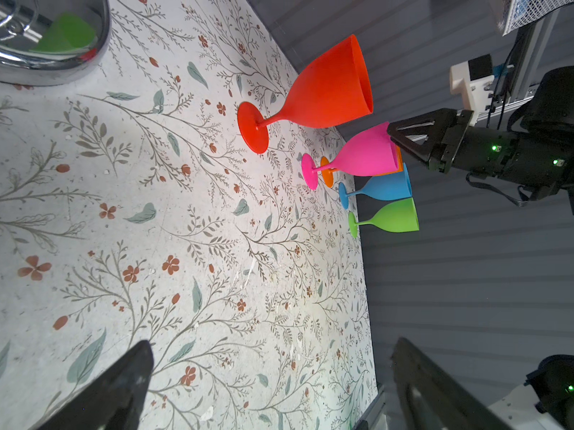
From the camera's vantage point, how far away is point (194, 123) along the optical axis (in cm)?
27.2

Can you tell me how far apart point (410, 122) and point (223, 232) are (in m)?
0.314

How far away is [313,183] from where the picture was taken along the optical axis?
20.99 inches

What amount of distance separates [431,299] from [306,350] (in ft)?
1.639

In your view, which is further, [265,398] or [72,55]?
[265,398]

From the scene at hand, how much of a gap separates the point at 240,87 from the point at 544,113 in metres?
0.384

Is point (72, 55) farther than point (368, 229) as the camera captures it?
No

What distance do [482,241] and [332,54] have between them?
2.232 ft

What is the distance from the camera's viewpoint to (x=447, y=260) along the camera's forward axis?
0.725 meters

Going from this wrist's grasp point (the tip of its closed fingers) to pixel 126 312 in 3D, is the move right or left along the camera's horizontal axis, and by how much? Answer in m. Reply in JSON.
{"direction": "left", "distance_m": 0.118}

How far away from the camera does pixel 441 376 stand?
0.076 metres

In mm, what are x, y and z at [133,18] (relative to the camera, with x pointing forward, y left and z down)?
(225, 149, -179)

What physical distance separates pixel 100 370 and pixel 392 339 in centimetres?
77.9

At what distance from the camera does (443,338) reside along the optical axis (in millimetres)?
690

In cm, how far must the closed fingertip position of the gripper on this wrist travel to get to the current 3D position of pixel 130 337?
14.9

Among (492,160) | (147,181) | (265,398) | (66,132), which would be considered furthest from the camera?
(492,160)

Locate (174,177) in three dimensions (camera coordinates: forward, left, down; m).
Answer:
(0.237, 0.114, -0.036)

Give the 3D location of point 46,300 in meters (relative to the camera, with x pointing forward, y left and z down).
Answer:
(0.142, 0.152, 0.050)

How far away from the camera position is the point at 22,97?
14.8 cm

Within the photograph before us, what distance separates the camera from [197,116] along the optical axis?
0.276 m

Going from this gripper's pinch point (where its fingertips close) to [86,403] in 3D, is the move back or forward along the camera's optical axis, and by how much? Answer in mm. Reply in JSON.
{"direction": "back", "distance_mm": 33}

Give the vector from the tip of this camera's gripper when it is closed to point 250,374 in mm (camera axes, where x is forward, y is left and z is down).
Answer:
(190, 37, 125)

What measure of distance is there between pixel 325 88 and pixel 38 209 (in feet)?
0.905

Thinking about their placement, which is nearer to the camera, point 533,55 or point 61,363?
point 61,363

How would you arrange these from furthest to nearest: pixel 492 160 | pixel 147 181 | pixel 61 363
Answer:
pixel 492 160, pixel 147 181, pixel 61 363

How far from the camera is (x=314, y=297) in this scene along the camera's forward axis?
45.4 centimetres

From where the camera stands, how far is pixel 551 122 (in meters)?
0.304
